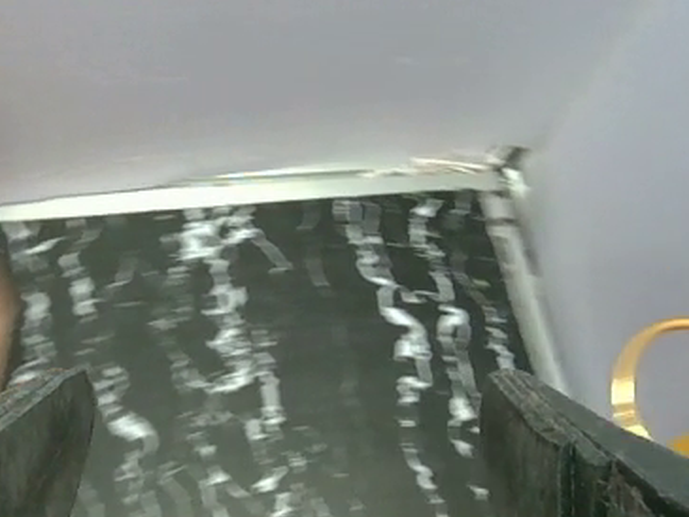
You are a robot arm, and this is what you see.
Question: What depth does the camera see point column 525, row 357 at in mm?
Answer: 597

Question: Estimate the camera's range to point column 370, row 457. [mm]
Answer: 531

Question: What's the depth to point column 314, row 33 in mm?
Answer: 516

Question: how far point column 314, row 33 from point column 370, row 457
[mm]
Answer: 301

